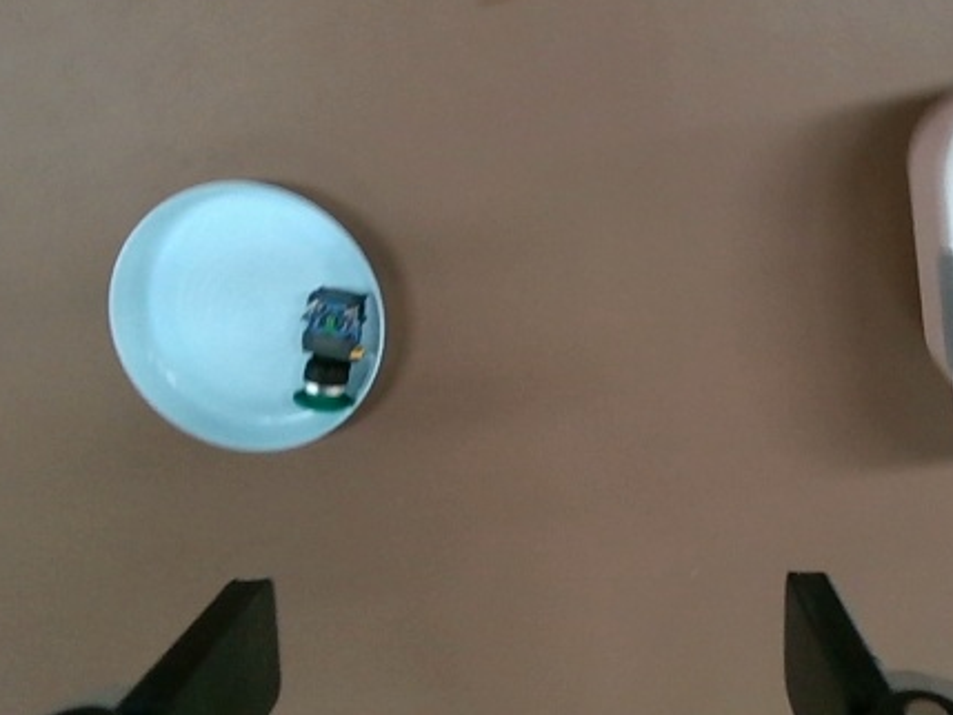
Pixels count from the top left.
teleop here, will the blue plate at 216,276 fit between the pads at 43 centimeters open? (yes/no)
Yes
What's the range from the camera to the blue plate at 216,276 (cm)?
58.2 centimeters
